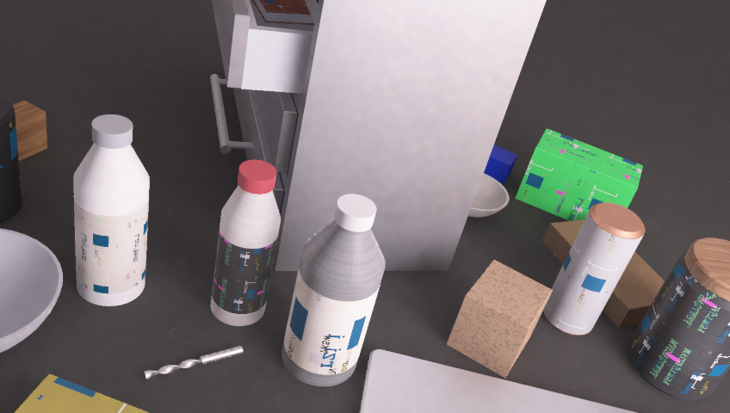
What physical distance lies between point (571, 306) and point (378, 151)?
0.806 ft

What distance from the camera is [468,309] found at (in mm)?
645

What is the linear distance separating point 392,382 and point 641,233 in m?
0.266

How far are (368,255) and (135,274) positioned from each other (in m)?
0.218

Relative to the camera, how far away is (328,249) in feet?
1.775

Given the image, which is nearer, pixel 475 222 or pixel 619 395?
pixel 619 395

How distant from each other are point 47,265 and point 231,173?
0.881 ft

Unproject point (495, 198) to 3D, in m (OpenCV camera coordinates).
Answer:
(0.160, -0.010, 0.881)

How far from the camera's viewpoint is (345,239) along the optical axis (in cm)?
53.7

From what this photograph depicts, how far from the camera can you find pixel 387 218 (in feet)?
2.305

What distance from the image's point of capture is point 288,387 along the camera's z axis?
597 mm

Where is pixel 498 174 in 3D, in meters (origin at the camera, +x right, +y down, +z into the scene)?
(0.174, -0.042, 0.934)

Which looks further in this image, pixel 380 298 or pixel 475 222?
pixel 475 222

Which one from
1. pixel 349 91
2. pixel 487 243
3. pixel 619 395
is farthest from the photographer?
pixel 487 243

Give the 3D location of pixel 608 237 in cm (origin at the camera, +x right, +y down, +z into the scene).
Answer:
(22.1, 2.8, 65.2)

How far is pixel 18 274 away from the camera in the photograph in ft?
2.011

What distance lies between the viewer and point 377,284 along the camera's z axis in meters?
0.560

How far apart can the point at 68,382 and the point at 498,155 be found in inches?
23.58

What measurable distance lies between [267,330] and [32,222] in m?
0.257

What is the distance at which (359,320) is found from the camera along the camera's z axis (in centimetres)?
57.0

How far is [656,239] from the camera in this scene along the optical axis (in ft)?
2.974

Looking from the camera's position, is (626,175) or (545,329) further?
(626,175)

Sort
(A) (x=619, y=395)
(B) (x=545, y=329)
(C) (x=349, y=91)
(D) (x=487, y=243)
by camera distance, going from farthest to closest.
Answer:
(D) (x=487, y=243)
(B) (x=545, y=329)
(A) (x=619, y=395)
(C) (x=349, y=91)
